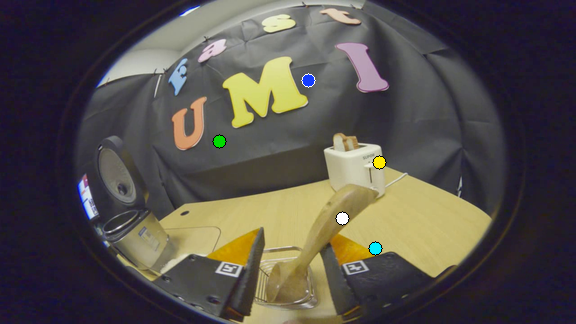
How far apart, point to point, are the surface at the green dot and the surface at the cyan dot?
approx. 74.0 cm
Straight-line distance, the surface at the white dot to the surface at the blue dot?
approx. 58.4 cm
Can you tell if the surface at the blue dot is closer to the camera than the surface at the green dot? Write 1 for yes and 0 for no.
1
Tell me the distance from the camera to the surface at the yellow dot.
approx. 34.7 cm
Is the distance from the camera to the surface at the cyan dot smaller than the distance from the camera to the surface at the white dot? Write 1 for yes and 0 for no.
0
